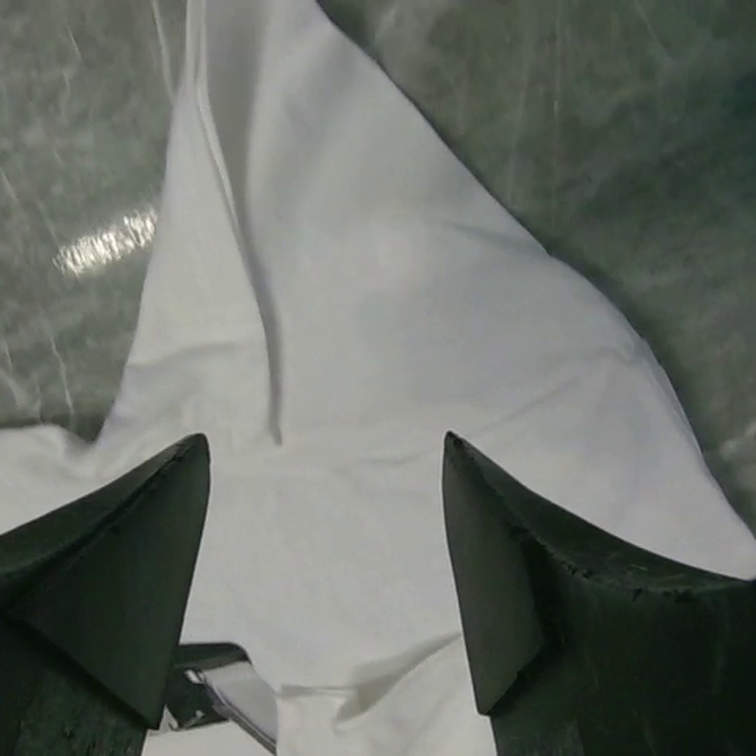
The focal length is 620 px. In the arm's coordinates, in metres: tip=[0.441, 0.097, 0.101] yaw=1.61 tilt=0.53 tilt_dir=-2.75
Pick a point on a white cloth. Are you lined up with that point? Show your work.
White cloth: at (348, 307)
Where the gripper would land: (379, 339)
Offset right in the image ≈ -0.011 m
Offset up in the image ≈ 0.011 m
Image right, in the arm's axes = (cos(yaw), sin(yaw)) = (cos(1.61), sin(1.61)) = (-0.039, 0.999)
Image up, in the arm's axes = (-sin(yaw), cos(yaw)) = (-0.999, -0.039)
Move = offset right × image right + offset up × image up = -0.011 × (-0.039, 0.999) + 0.011 × (-0.999, -0.039) = (-0.011, -0.011) m
New position = tip + move = (0.441, 0.097) + (-0.011, -0.011) = (0.430, 0.086) m
Length of the move = √((-0.011)² + (-0.011)²) = 0.016 m
Lined up (within 0.02 m)? 0.016 < 0.02, so yes
